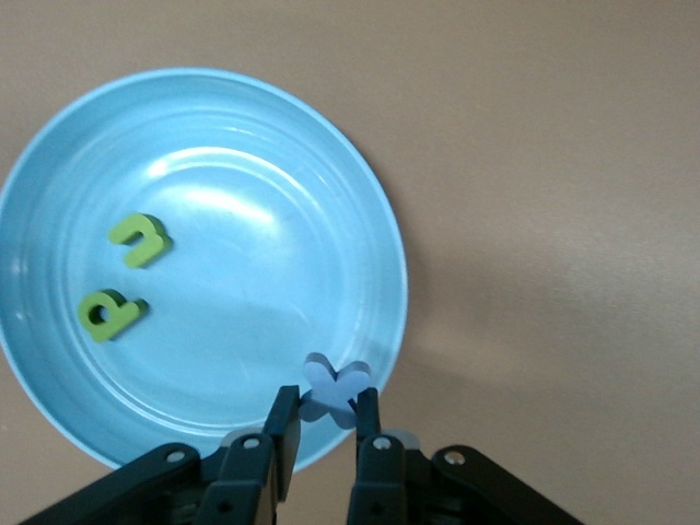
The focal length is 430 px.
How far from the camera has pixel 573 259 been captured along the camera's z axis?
0.21 metres

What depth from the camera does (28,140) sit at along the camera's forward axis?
218mm

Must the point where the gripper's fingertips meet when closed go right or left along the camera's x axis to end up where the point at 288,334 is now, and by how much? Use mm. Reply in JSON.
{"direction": "left", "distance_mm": 23}

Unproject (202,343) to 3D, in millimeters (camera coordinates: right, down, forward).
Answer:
(-79, 40, 221)

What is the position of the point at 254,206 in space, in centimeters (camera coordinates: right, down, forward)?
(-5.0, -3.1, 21.2)

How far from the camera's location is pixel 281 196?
0.690ft

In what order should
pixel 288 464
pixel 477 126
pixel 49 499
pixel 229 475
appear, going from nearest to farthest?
pixel 229 475, pixel 288 464, pixel 477 126, pixel 49 499

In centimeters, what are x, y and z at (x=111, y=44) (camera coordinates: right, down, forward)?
(-12.1, -11.2, 21.0)

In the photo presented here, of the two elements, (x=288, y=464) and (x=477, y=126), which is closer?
(x=288, y=464)

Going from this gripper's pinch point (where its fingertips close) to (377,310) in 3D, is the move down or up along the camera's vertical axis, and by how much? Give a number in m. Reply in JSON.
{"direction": "up", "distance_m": 0.042}

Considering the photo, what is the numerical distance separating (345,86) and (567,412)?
0.20 m

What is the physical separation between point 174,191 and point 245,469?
0.15 meters

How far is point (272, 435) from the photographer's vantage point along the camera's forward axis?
0.12m

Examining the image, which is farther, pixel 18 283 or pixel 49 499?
pixel 49 499

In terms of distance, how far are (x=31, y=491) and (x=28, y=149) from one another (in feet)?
0.63

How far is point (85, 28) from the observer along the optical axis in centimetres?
21.0

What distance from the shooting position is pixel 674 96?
0.20 m

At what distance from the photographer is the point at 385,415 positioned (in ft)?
0.74

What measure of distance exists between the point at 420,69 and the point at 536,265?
0.11 meters

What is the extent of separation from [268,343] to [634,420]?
0.641 ft

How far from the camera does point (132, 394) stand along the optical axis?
0.22 metres

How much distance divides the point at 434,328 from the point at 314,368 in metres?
0.09

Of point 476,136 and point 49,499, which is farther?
point 49,499

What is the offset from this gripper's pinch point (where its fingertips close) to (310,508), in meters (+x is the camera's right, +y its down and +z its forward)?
(-0.014, 0.071, 0.069)

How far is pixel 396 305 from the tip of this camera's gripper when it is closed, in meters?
0.06

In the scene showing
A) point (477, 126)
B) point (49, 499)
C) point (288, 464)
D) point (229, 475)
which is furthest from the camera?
point (49, 499)

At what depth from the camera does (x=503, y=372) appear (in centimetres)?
22.0
